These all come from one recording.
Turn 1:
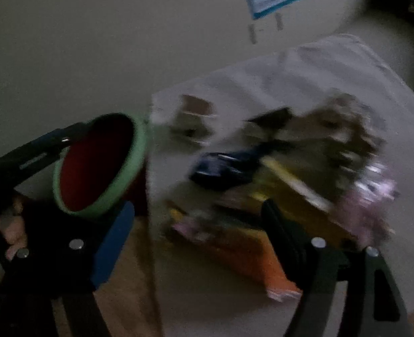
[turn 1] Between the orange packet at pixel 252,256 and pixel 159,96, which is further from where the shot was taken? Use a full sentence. Of pixel 159,96 and the orange packet at pixel 252,256, the one sitting further away is pixel 159,96.
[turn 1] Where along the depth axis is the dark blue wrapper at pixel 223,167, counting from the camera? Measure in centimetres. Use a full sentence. The camera sees the dark blue wrapper at pixel 223,167 at a depth of 24 centimetres.
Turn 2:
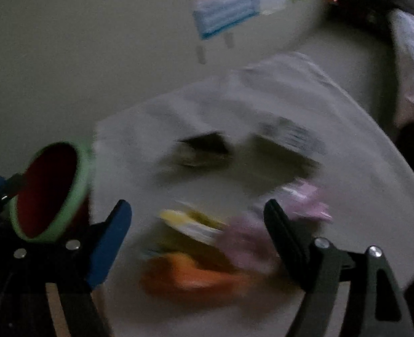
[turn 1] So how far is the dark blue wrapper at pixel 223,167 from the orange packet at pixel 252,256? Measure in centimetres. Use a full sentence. The actual distance between the dark blue wrapper at pixel 223,167 and the orange packet at pixel 252,256 is close to 11 centimetres.
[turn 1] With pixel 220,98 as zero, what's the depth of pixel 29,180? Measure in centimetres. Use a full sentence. The offset in depth of pixel 29,180 relative to pixel 220,98 is 10 centimetres.
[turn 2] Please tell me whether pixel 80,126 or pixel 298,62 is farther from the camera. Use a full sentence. Depth comparison of pixel 80,126 and pixel 298,62: the farther is pixel 80,126.
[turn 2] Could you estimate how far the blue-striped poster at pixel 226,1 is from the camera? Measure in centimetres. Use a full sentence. The photo places the blue-striped poster at pixel 226,1 at a depth of 60 centimetres.
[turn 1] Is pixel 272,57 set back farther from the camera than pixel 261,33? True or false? false
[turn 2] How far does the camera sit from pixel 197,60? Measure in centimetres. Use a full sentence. Looking through the camera, pixel 197,60 is about 70 centimetres away.
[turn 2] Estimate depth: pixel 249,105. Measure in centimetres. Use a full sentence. The distance from the camera to pixel 249,105 is 36 centimetres.
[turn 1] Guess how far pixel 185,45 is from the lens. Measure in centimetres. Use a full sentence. Pixel 185,45 sits 53 centimetres from the camera.
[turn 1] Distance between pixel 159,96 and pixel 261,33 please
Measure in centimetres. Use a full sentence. Pixel 159,96 and pixel 261,33 sit about 54 centimetres from each other.
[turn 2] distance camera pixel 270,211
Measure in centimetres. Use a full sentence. The distance from the camera to pixel 270,211 is 11 centimetres.
